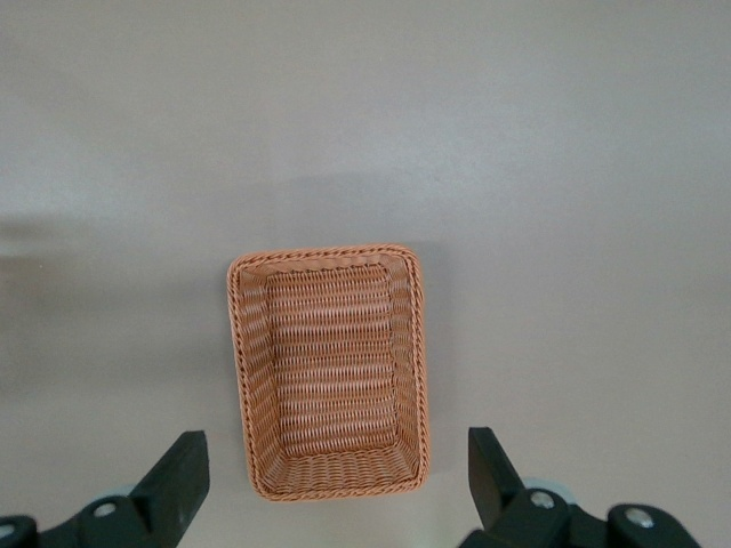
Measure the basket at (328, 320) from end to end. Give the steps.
True size ≈ 34.2 cm
Edge pixels: (322, 249), (339, 497)
Size in the image = √((339 − 322)² + (497 − 249)²) = 249 px
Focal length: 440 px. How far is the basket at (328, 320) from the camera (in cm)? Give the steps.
Depth = focal length × true size ÷ size in the image = 440 × 34.2 ÷ 249 = 60.4 cm
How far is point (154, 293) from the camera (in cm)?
61.3
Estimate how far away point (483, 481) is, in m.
0.129
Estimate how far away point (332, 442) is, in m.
0.650
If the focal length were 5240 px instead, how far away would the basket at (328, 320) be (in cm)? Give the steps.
Depth = focal length × true size ÷ size in the image = 5240 × 34.2 ÷ 249 = 719.7 cm
